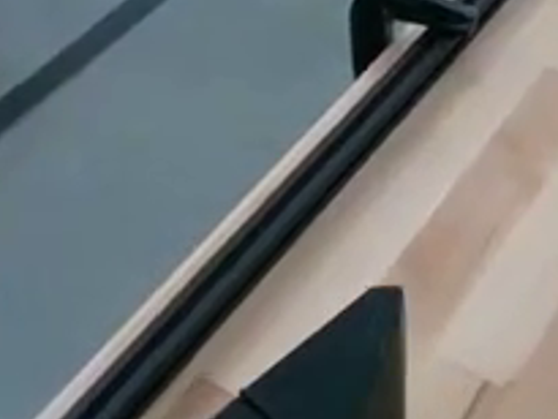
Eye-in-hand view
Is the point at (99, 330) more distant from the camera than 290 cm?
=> No
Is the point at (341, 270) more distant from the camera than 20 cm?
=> Yes
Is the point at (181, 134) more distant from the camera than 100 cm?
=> Yes
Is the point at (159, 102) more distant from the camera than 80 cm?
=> Yes
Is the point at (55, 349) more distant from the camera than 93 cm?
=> Yes
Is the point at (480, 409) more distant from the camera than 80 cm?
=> No
